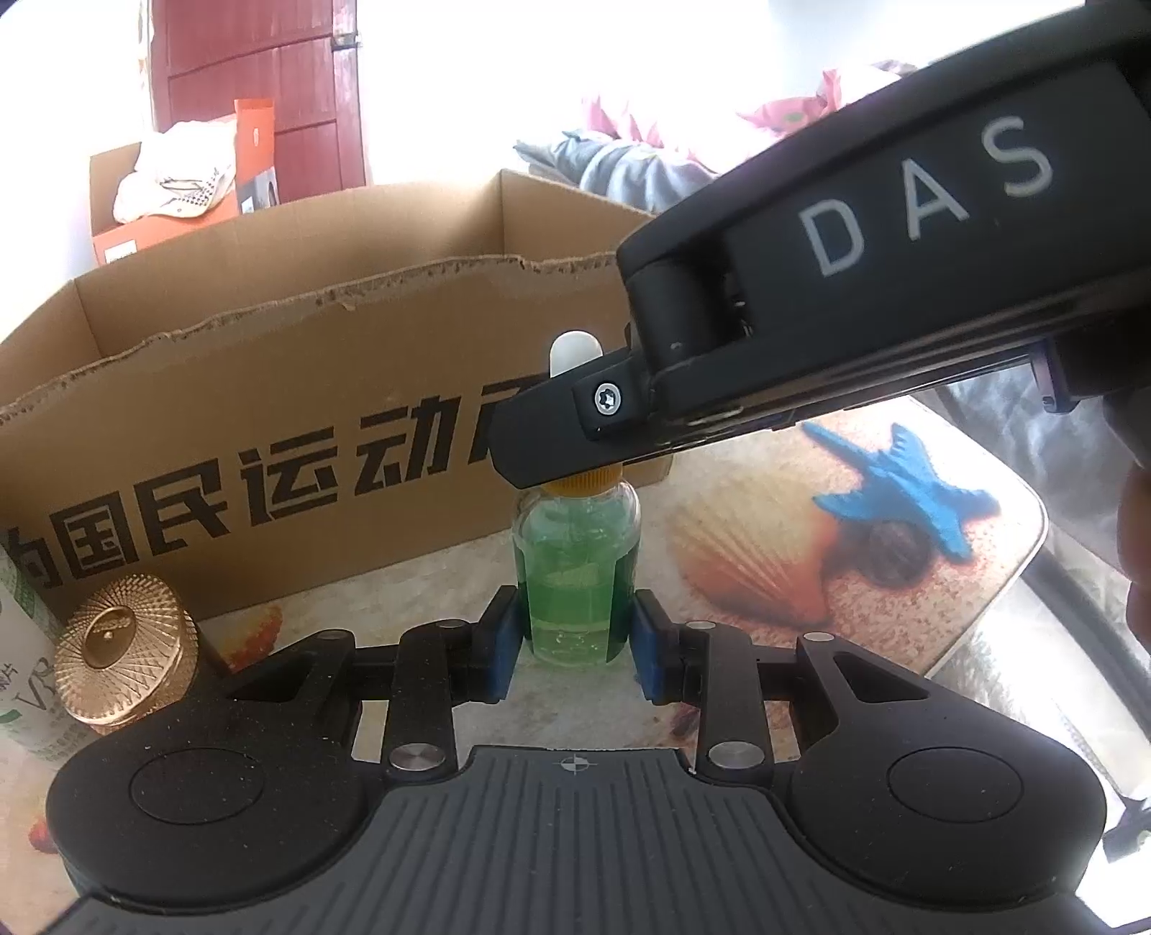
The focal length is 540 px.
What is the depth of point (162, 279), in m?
0.240
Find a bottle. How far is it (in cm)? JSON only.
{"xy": [577, 527], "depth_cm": 11.1}
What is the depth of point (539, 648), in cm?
13.3
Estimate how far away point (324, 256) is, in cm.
28.8
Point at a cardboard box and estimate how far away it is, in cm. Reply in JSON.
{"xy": [297, 439], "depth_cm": 14.4}
